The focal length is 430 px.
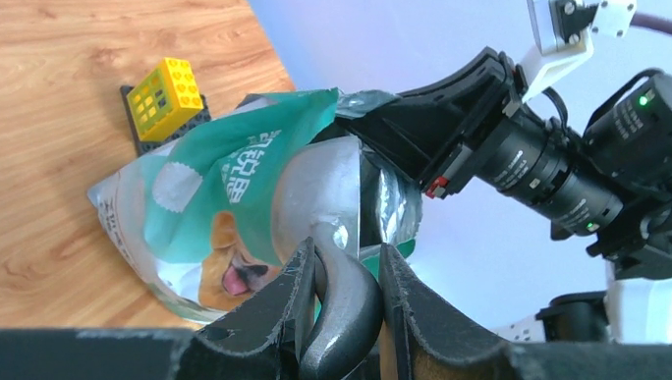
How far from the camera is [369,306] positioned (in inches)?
4.51

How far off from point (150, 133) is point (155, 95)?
49 millimetres

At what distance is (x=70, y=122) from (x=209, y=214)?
301 mm

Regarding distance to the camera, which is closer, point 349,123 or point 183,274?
point 349,123

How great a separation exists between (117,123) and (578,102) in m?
0.706

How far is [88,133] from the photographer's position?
1.694 ft

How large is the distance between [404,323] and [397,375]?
0.016 m

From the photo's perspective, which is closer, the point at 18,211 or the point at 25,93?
the point at 18,211

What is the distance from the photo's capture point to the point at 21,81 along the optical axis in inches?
18.78

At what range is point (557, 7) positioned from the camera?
9.49 inches

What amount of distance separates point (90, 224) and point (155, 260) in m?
0.192

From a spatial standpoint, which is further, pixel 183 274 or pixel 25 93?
pixel 25 93

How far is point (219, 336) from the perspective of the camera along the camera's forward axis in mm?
70

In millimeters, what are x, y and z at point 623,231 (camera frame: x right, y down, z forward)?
(213, 30, 302)

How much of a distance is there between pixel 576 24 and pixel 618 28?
0.022 meters

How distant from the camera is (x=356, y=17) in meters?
0.814

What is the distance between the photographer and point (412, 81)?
81.8 cm

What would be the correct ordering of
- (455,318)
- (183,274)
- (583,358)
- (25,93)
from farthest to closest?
(25,93) → (183,274) → (455,318) → (583,358)

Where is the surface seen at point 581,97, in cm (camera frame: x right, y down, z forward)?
(41.2, -15.5, 69.6)

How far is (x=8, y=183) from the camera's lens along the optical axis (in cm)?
43.5

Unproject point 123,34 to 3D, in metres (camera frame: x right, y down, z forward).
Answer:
(-0.294, -0.215, 0.599)

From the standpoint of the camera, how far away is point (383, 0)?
0.780 metres

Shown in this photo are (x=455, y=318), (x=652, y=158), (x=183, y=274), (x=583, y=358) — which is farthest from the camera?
(x=183, y=274)
